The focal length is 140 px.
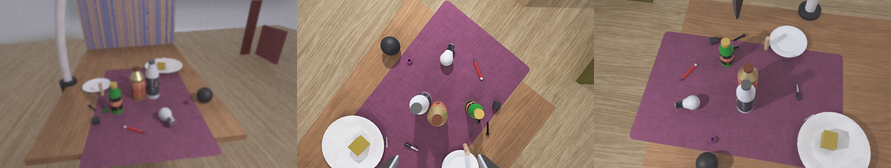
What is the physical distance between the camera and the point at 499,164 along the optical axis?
0.565 metres

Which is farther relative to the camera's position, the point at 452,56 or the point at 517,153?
the point at 517,153

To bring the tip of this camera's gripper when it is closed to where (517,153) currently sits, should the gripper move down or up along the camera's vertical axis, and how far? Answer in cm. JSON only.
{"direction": "down", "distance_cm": 21.3}

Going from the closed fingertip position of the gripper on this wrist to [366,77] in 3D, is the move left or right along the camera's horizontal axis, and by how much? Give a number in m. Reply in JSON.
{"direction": "left", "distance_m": 0.292}

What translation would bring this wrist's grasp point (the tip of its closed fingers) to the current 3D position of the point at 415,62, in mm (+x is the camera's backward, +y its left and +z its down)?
(-424, 110, -145)

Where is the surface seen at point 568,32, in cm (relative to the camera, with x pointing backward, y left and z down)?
(-137.4, -117.7, -49.0)

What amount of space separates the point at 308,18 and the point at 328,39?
259 millimetres

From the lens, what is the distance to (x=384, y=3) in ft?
4.322

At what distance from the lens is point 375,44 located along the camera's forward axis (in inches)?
21.20

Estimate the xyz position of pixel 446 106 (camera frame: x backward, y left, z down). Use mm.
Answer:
(-553, -3, 86)

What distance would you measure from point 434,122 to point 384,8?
1.330m

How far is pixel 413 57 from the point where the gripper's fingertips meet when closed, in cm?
46.9

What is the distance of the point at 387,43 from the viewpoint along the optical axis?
1.555 feet

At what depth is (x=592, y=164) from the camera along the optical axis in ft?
4.656

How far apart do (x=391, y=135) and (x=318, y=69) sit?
1275mm

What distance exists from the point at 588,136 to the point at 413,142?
5.862 feet

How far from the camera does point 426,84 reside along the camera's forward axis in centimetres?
54.8

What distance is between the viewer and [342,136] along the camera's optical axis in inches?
21.28

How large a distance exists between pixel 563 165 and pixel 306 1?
113.32 inches

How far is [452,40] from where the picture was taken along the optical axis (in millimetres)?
546

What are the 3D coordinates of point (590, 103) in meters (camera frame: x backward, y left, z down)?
(-1.401, -1.423, 0.194)

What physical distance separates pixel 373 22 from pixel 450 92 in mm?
1188

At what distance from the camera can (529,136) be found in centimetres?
56.6

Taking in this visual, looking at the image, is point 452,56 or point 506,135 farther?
point 506,135
